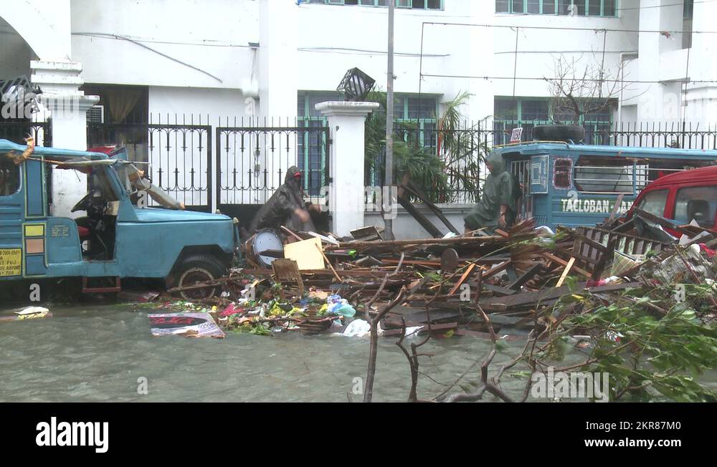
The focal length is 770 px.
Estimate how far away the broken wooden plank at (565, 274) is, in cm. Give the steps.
Opposite edges: (573, 257), (557, 287)
Real size ≈ 41.7 cm
Apparent size = sqrt((573 - 557)^2 + (287 - 257)^2) = 34 px
Distance = focal length * real size / apparent size = 770 * 41.7 / 34 = 944.4 cm
